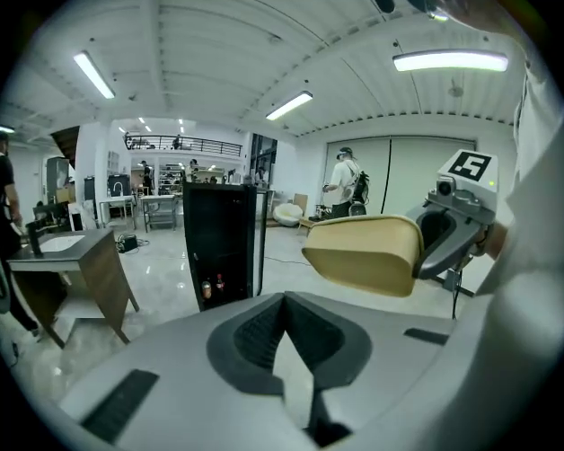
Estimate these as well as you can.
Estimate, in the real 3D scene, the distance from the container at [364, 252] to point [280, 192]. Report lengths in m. 5.063 m
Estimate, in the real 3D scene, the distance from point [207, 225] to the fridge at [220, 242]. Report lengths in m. 0.146 m
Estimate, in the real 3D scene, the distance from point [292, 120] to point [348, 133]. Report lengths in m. 1.469 m
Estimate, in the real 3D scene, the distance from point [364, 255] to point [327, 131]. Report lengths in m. 4.204 m
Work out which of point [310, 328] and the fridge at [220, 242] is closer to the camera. point [310, 328]
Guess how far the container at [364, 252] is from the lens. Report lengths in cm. 11.7 cm
